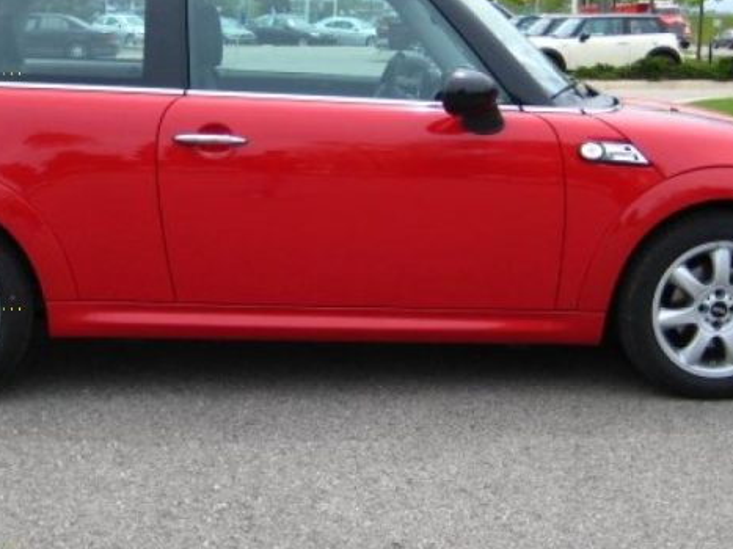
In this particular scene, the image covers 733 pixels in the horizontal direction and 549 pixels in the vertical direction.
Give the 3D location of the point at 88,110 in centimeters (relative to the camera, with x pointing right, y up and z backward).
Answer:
(-105, 62, -457)

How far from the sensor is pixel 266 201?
457cm

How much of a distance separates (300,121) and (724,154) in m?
1.62

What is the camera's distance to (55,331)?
15.5 feet

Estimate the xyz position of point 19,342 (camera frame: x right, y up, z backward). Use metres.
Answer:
(-1.32, -0.26, -4.64)

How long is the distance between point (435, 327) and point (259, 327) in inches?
26.5

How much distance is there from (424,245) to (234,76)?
98cm

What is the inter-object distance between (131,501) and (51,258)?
121 centimetres

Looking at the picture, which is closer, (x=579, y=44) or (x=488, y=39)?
(x=488, y=39)

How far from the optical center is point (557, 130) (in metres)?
4.63

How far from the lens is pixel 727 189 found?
467cm

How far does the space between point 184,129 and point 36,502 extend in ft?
4.94

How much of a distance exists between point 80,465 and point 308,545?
98 centimetres

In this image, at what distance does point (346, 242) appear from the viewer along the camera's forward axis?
461 cm

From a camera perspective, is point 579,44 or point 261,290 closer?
point 261,290

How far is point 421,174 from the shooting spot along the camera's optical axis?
4.57 metres

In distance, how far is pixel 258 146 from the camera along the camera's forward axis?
179 inches

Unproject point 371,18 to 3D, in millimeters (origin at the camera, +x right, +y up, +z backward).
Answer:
(18, 997, -4733)

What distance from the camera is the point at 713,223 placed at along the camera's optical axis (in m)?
4.70

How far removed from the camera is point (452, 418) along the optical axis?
461 cm
